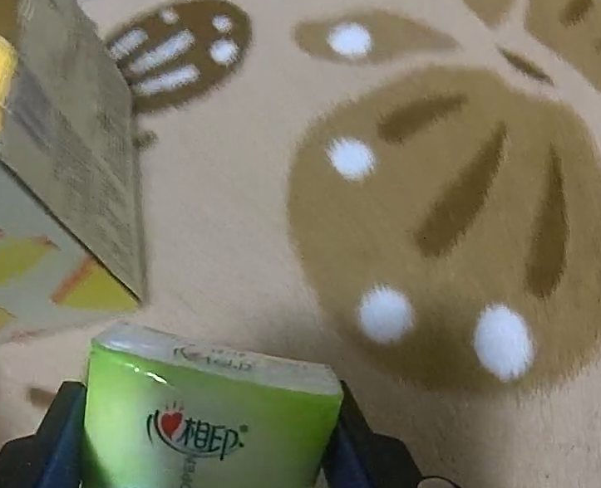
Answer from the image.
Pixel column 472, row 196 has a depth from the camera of 214 mm.
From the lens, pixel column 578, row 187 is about 206 mm away.
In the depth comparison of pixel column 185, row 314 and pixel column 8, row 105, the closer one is pixel column 8, row 105.
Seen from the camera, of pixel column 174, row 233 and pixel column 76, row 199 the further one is pixel column 174, row 233.
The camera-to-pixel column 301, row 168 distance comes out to 236 mm.
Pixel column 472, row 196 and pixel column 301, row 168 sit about 79 mm from each other.
